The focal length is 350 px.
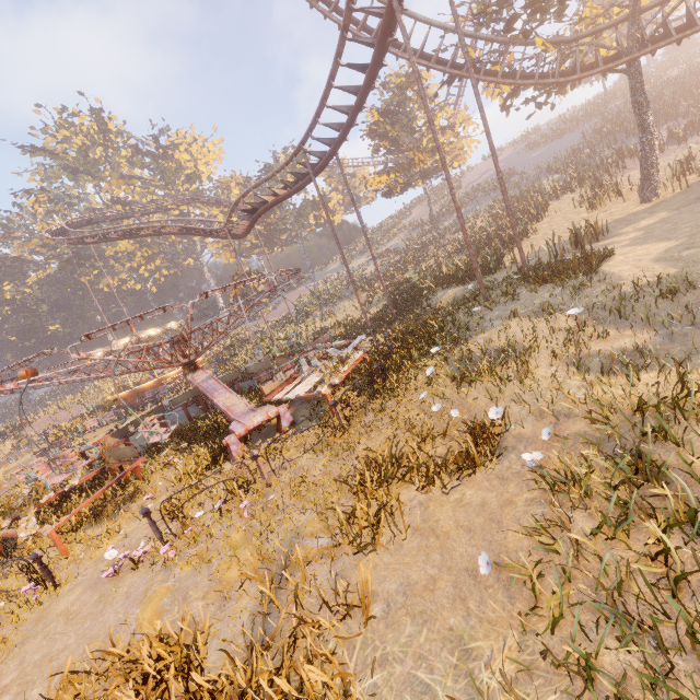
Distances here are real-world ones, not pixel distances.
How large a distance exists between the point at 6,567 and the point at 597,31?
29028mm

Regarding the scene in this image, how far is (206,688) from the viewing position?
328cm

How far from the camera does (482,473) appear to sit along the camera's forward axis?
518 cm

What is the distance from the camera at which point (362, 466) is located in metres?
5.43

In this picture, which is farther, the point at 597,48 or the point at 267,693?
the point at 597,48

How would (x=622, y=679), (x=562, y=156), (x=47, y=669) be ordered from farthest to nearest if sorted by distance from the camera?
(x=562, y=156)
(x=47, y=669)
(x=622, y=679)

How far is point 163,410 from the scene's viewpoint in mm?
14805

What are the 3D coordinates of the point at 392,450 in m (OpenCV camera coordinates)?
(0.75, 1.79, 6.26)

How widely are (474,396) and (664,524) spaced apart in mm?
3996

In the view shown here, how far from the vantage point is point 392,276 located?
3319 centimetres

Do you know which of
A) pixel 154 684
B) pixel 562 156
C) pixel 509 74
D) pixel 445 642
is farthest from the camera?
pixel 562 156

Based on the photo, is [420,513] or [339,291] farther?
[339,291]

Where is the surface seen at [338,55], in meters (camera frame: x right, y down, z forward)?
(-0.43, -10.99, 13.05)

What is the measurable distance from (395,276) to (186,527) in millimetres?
29469

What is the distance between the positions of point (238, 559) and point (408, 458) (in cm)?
280

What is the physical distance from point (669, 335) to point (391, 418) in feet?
17.4

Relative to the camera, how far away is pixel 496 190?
42875mm

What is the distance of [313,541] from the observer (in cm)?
479

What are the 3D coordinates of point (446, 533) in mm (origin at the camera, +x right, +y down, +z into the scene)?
(1173, 2221, 4242)

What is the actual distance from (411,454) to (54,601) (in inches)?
250

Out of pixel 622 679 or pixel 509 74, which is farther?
pixel 509 74

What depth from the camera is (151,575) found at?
214 inches

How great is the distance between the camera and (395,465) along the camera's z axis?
216 inches
